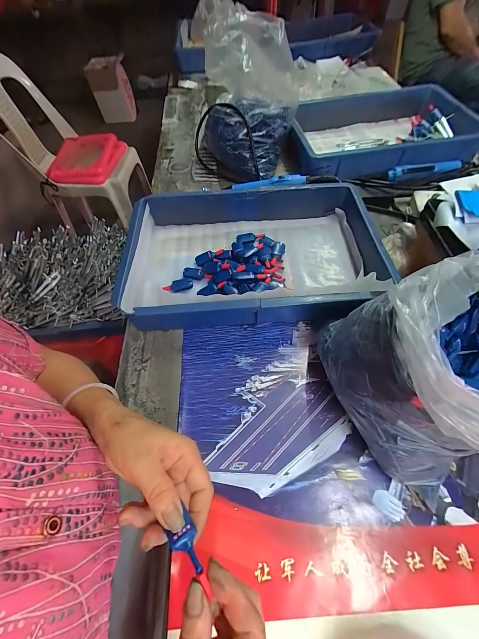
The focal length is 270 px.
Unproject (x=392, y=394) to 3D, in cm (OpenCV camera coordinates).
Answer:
(14.7, 7.2, 26.1)

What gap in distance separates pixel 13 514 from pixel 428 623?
396mm

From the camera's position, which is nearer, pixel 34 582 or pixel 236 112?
pixel 34 582

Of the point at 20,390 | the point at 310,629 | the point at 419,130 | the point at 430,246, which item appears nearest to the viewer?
the point at 20,390

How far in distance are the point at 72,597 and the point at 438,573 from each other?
35.3 cm

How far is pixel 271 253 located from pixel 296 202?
133 mm

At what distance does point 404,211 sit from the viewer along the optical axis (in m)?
0.579

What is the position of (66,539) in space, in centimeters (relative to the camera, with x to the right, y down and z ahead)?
(-14.3, 18.2, 22.4)

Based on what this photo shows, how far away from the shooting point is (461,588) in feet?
0.925

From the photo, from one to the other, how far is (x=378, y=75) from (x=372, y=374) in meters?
1.153

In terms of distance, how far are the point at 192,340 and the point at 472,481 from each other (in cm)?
41.2

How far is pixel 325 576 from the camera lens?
292 millimetres

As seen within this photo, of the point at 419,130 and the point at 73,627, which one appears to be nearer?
the point at 73,627

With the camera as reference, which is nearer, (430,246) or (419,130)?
(430,246)

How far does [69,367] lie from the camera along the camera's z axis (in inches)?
14.43

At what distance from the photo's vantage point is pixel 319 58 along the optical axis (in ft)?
3.212

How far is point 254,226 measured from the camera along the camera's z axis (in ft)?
1.889

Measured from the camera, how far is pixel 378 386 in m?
0.275

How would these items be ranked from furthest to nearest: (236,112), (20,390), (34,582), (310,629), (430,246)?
(236,112) > (430,246) > (310,629) > (20,390) > (34,582)

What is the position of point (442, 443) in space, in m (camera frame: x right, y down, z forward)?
(0.193, 0.117, 0.258)

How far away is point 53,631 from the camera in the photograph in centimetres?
18.6

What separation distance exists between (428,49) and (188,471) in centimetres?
192.4

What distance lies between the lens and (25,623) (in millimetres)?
177
